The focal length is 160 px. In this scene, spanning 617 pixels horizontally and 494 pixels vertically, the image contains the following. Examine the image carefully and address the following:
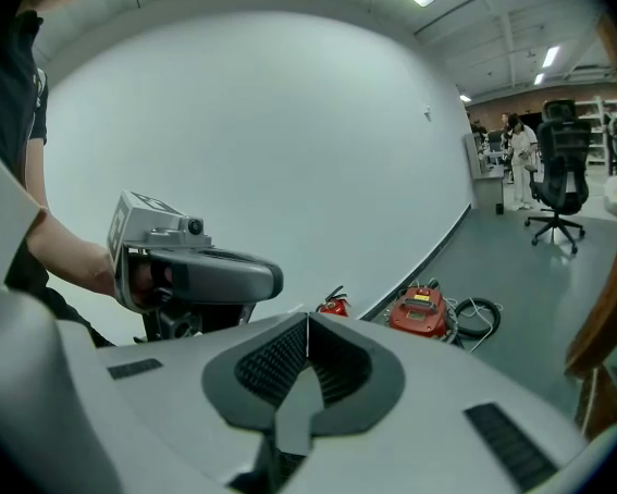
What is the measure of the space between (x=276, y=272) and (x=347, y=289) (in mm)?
900

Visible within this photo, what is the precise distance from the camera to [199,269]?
0.09 m

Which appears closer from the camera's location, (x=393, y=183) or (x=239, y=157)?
(x=239, y=157)

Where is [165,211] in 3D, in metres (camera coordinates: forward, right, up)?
(0.135, -0.148, 0.034)

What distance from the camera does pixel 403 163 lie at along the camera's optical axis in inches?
38.39

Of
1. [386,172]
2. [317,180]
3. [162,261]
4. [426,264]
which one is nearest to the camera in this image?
[162,261]

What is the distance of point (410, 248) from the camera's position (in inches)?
44.80

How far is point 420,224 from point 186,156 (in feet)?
5.08

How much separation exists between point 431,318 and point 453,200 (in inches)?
63.76

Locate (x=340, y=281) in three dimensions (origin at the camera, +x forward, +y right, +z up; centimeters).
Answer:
(90.6, 17.7, -19.4)

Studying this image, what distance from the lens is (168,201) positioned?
51.8 cm

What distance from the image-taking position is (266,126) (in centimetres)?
60.8

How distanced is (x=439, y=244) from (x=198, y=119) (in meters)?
1.99

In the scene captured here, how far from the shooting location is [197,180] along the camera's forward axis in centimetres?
54.9

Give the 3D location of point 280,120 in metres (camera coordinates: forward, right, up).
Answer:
(0.624, -0.131, 0.585)

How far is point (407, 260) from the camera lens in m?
1.15

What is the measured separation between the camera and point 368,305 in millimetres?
1043

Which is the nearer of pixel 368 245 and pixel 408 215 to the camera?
pixel 368 245

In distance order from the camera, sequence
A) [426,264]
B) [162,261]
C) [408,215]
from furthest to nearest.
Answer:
[426,264] > [408,215] > [162,261]

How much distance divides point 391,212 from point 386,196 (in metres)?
0.11

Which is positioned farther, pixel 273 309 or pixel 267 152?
pixel 273 309

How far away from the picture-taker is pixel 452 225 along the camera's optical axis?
56.79 inches

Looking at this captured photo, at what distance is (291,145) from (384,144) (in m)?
0.64
